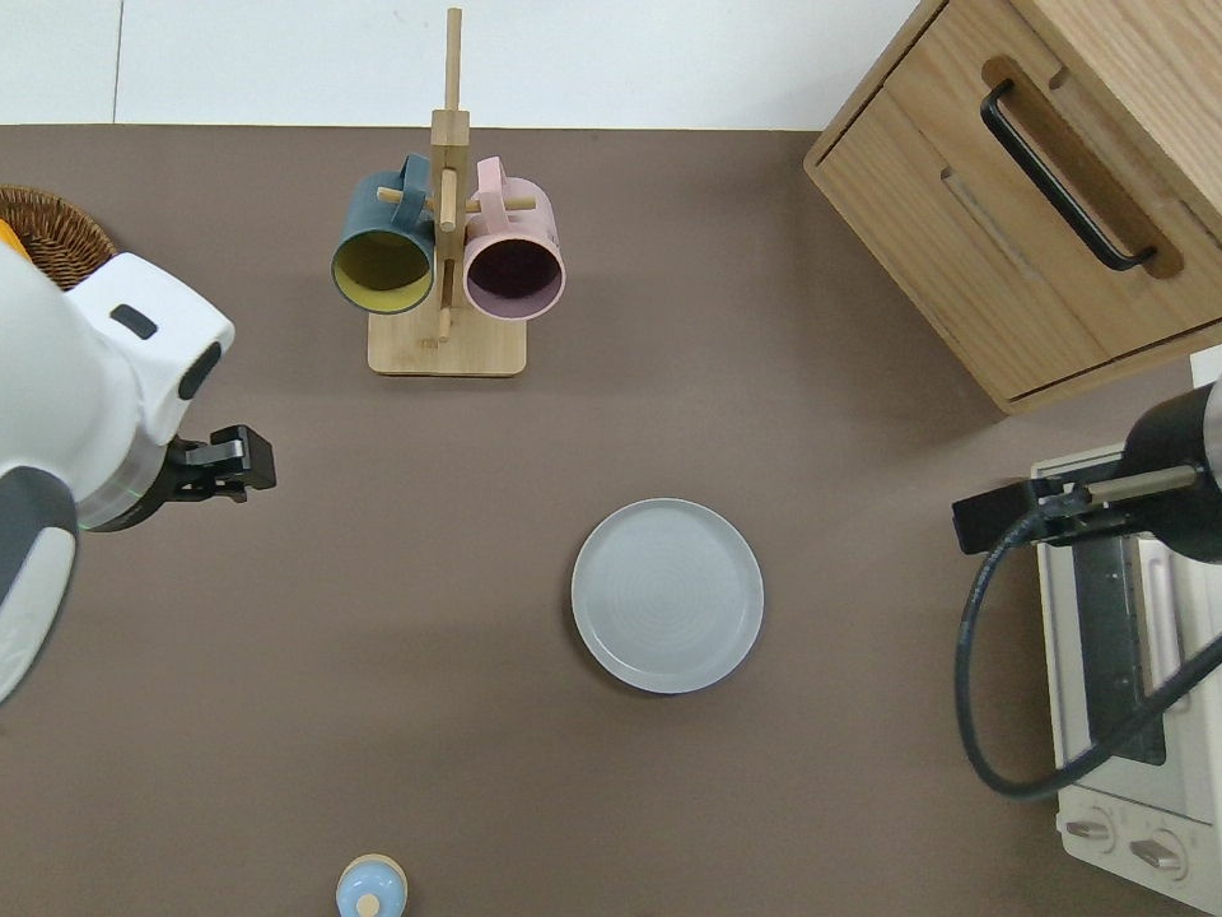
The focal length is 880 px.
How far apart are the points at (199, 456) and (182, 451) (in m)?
0.022
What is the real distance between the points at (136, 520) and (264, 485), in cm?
9.6
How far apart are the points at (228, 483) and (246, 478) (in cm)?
2.6
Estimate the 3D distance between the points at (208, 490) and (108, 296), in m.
0.148
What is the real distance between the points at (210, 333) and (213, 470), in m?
0.136
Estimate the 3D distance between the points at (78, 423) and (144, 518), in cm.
15.0
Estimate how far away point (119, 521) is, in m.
0.441
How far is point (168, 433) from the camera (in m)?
0.403
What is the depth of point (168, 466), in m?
0.443
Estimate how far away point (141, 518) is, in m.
0.452
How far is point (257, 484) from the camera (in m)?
0.528
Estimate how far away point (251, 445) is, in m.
0.498
